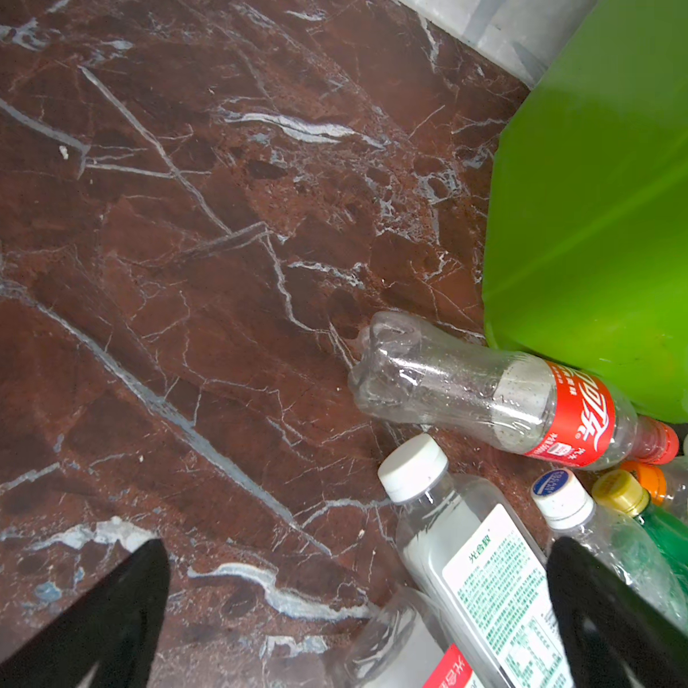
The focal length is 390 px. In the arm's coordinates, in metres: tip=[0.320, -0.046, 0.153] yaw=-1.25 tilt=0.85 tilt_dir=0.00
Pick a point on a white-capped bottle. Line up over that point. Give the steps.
White-capped bottle: pixel (611, 536)
Where the gripper would land: (271, 518)
Offset right in the image ≈ 0.195 m
Offset up in the image ≈ -0.012 m
Image right, in the arm's axes = (cos(yaw), sin(yaw)) = (cos(-1.25), sin(-1.25)) = (0.315, -0.949)
Image up, in the arm's axes = (-sin(yaw), cos(yaw)) = (0.949, 0.315)
Move = offset right * image right + offset up * image up = 0.195 * (0.315, -0.949) + (-0.012) * (0.949, 0.315) = (0.050, -0.189) m
Goal = tip + move = (0.320, -0.046) + (0.050, -0.189) = (0.370, -0.235) m
Distance to move = sqrt(0.050^2 + (-0.189)^2) = 0.196 m
Lined up before the move (within 0.02 m)? 0.196 >= 0.02, so no
